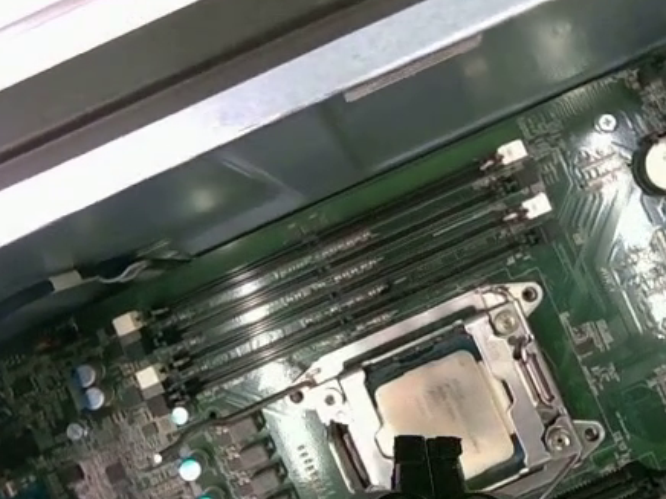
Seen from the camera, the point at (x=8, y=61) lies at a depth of 27 cm.
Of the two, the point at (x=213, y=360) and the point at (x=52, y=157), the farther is the point at (x=213, y=360).
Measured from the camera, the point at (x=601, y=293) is 22 cm away.
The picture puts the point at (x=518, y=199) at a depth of 21 cm.
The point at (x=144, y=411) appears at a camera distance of 24 cm.
